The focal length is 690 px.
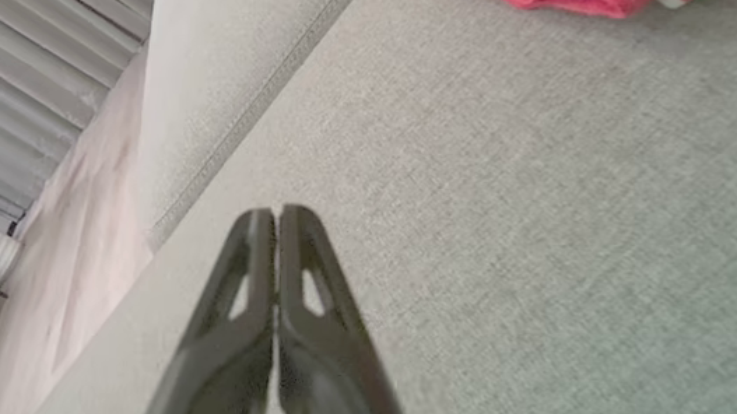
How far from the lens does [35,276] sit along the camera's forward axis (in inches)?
103.88

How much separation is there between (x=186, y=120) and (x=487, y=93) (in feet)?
1.57

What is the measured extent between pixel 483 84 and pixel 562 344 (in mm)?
106

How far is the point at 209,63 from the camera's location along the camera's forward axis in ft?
2.23

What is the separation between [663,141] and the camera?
0.19 m

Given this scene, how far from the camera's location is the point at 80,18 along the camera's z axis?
11.176ft

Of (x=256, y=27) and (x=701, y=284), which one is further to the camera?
(x=256, y=27)

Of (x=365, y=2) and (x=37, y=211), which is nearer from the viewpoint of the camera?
(x=365, y=2)

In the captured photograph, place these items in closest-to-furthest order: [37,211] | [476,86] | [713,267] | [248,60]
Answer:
[713,267] < [476,86] < [248,60] < [37,211]

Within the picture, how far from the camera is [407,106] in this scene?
0.929ft

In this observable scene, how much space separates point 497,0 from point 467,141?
68 mm

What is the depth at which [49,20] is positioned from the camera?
11.063 ft

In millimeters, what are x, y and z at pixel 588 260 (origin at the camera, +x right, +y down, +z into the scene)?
(55, 13, 185)

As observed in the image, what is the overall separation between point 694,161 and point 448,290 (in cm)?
7.5

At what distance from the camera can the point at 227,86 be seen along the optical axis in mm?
633

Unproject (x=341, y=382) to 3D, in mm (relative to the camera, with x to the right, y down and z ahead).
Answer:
(-3, 18, 72)

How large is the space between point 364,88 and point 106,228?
2.01 meters

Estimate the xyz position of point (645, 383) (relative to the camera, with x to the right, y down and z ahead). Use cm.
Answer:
(6.0, 3.8, 16.1)

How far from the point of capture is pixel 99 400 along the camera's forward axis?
38.4 centimetres

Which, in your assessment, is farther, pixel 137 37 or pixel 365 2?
pixel 137 37

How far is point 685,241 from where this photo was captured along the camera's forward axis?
17.0 centimetres

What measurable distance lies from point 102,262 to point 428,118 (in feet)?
6.27

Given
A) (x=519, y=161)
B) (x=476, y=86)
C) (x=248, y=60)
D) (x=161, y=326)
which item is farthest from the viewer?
(x=248, y=60)
